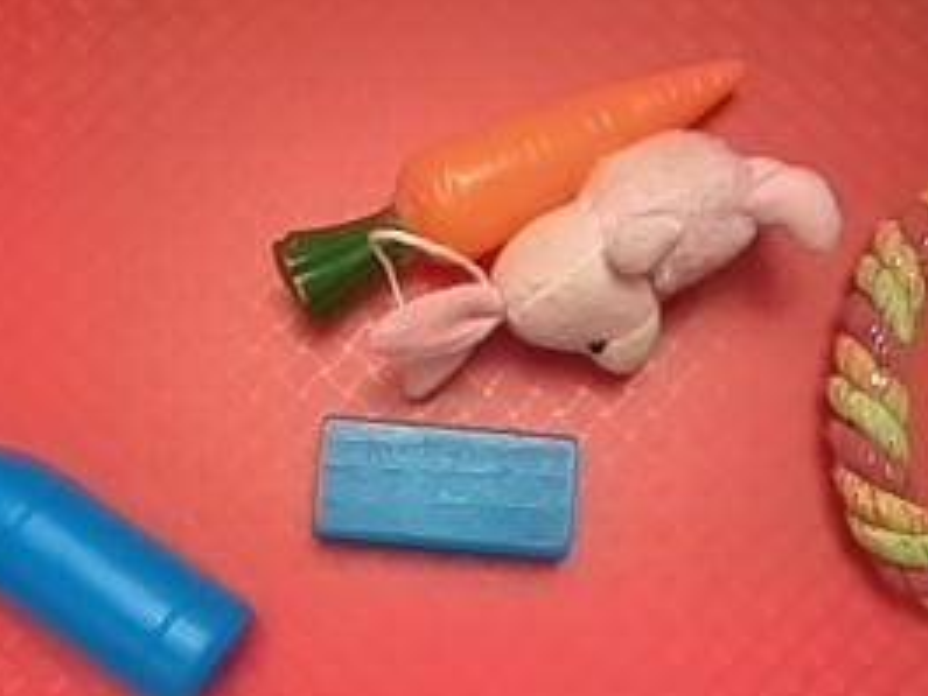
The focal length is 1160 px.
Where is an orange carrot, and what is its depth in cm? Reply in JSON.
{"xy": [548, 169], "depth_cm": 30.4}
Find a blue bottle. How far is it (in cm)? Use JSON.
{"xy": [61, 564], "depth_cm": 29.7}
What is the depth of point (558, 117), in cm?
30.7
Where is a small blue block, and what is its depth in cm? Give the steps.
Pixel: (449, 484)
Opposite edges: (315, 479), (577, 500)
Size in the image = √((577 - 315)² + (500 - 479)²) = 263 px
Actual size ≈ 7.0 cm
Depth = focal length · actual size / size in the image = 1160 · 7.0 / 263 = 30.9 cm
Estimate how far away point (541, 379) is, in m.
0.321
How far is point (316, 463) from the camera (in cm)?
31.2
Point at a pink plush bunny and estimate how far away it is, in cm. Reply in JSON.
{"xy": [618, 253], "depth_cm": 29.1}
